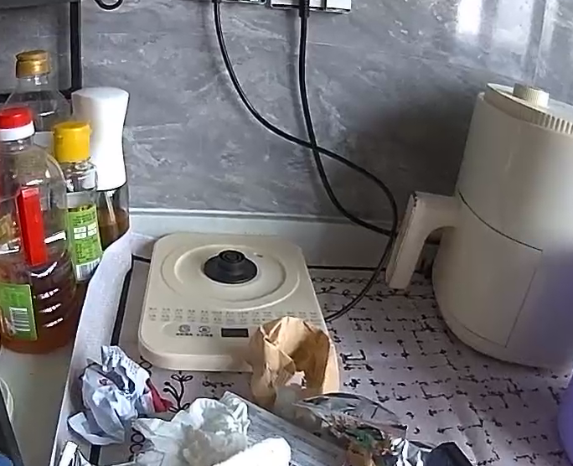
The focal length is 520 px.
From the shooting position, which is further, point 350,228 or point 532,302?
point 350,228

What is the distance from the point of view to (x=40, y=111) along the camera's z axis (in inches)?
17.83

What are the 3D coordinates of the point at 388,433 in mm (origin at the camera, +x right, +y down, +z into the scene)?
(67, 123, 303)

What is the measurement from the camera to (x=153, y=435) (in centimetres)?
31.7

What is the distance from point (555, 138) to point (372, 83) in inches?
9.38

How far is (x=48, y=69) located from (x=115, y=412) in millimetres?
339

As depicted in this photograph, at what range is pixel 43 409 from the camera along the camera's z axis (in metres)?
0.366

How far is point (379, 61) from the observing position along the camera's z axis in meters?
0.569

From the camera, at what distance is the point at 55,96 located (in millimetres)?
469

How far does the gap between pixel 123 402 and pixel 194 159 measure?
1.064ft

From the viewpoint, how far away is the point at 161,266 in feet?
1.759

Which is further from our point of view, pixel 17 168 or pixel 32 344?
pixel 32 344

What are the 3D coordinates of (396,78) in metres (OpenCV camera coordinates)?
(0.131, -0.183, 0.580)

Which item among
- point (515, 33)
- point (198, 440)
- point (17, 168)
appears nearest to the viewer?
point (198, 440)

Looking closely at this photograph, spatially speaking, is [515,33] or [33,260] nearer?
[33,260]

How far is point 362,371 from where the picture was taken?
466 millimetres

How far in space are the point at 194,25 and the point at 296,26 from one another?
0.360 ft

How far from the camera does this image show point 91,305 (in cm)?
45.1

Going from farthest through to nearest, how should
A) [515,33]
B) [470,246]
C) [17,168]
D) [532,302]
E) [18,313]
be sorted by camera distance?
1. [515,33]
2. [470,246]
3. [532,302]
4. [18,313]
5. [17,168]

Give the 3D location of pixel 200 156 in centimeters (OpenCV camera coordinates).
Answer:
(-9.8, -9.0, 59.0)

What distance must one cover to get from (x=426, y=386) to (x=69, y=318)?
340 mm

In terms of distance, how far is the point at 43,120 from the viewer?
17.85 inches

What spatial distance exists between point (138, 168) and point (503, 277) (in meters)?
0.415
